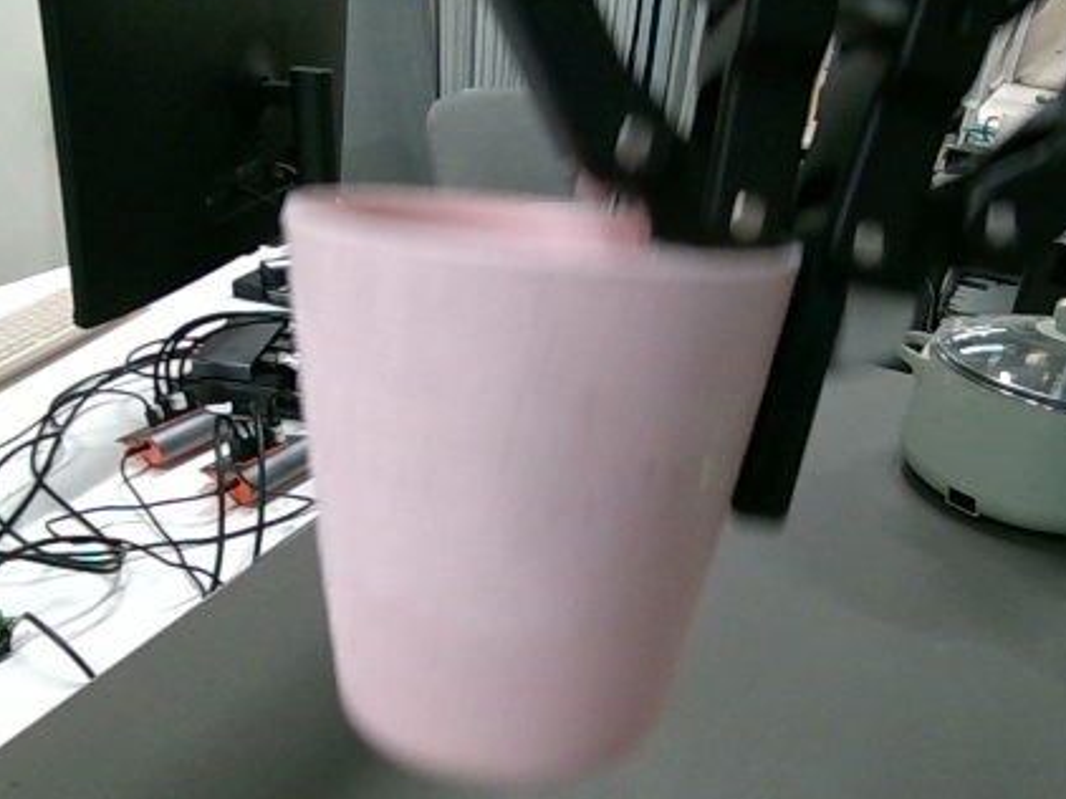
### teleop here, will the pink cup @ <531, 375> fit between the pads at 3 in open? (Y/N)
Y

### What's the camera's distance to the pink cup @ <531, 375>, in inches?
About 5.1 in

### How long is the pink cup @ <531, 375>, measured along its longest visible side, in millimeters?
About 97 mm

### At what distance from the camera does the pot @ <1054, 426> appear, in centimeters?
About 84.3 cm

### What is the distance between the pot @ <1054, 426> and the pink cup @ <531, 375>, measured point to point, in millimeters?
About 848 mm

